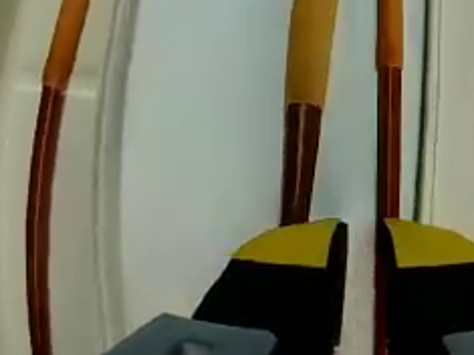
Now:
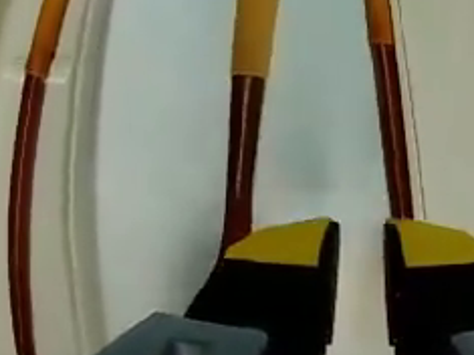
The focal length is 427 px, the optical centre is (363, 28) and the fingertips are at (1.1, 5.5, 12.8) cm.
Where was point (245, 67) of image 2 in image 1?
[300, 94]
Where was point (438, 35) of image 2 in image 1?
out of view
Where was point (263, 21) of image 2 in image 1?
[319, 43]
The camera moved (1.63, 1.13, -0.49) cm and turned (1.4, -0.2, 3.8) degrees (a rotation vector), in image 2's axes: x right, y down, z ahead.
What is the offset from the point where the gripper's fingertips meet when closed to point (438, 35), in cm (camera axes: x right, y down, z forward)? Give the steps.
Match in image 1: out of view, so can't triangulate
Estimated depth ≈ 17.0 cm
Right of the camera = (x - centre x) × depth / focal length = (438 - 363) × 17.0 / 427 = 3.0 cm
Down from the camera = (y - centre y) × depth / focal length = (35 - 28) × 17.0 / 427 = 0.3 cm
Offset = (right, down, depth) - fingertips = (3.0, 0.3, 17.0) - (1.1, 5.5, 12.8) = (1.9, -5.2, 4.2) cm
Would closing now pinch that exact spot? no
